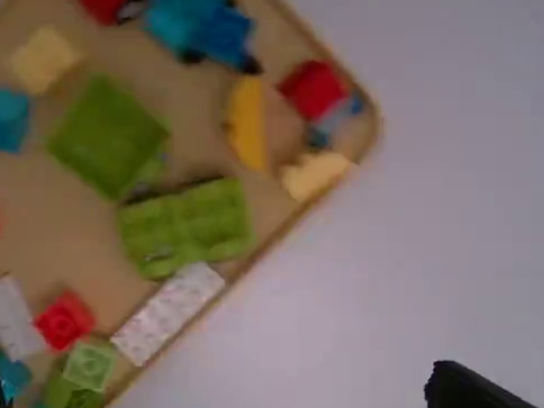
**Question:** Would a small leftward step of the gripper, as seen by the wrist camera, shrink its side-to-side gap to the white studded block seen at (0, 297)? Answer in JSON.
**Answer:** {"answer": "yes"}

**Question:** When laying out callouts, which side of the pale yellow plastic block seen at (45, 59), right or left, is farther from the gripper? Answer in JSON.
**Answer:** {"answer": "left"}

